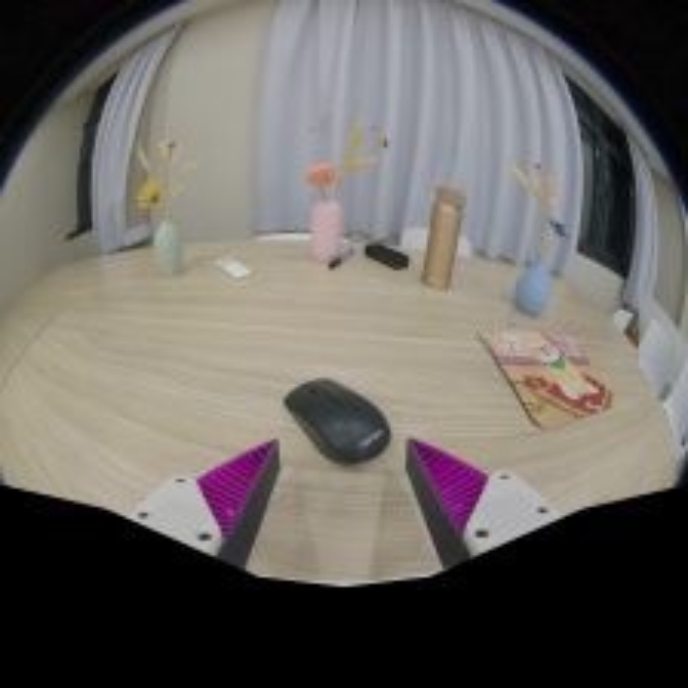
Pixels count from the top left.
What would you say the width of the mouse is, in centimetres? 5.6 centimeters
